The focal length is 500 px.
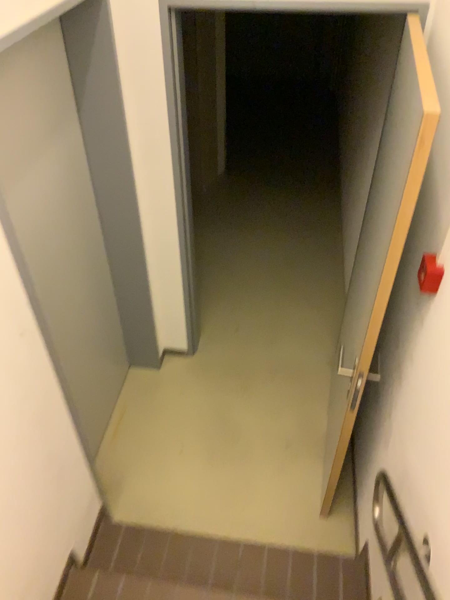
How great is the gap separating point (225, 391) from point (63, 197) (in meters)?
1.55

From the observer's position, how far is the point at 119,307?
2861mm

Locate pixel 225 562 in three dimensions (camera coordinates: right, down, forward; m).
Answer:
(0.00, 1.14, 2.12)

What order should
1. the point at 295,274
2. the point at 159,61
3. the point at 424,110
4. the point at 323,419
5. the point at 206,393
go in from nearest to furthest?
the point at 424,110 → the point at 159,61 → the point at 323,419 → the point at 206,393 → the point at 295,274

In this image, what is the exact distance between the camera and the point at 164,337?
3.11 m

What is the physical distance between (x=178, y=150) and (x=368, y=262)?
1167 millimetres

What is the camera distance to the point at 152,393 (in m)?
3.05

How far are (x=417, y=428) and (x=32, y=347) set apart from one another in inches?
46.9

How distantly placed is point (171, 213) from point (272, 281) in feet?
4.67

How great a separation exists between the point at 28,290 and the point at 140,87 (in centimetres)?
109

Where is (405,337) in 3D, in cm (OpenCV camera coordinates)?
(63, 15, 173)

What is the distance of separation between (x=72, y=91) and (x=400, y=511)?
6.44 feet

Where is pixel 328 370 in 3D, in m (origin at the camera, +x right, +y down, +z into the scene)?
(0.66, 0.48, 3.16)

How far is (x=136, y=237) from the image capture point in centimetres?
252

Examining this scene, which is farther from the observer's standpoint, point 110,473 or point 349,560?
point 110,473

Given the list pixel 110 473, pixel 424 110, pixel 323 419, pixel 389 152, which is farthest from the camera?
pixel 323 419

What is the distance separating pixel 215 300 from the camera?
12.0ft

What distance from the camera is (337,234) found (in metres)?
4.27

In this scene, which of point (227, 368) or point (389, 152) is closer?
point (389, 152)

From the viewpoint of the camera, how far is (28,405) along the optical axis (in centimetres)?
153

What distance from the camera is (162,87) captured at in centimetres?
211

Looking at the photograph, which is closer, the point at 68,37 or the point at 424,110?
the point at 424,110

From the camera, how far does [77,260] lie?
2.27m
